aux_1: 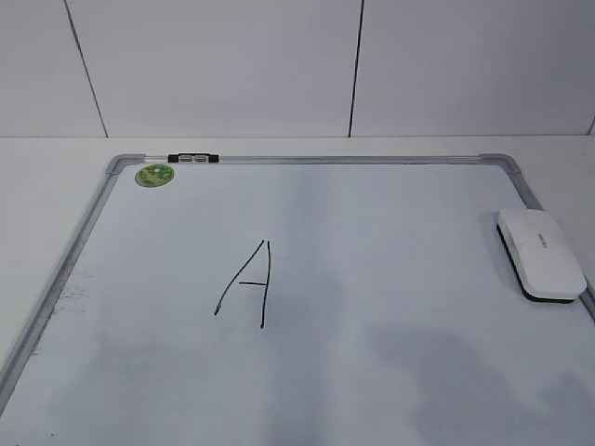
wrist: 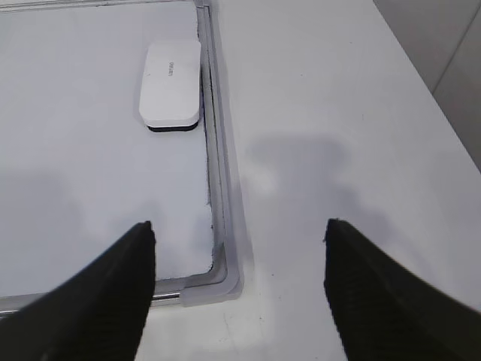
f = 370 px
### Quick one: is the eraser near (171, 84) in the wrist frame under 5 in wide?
Yep

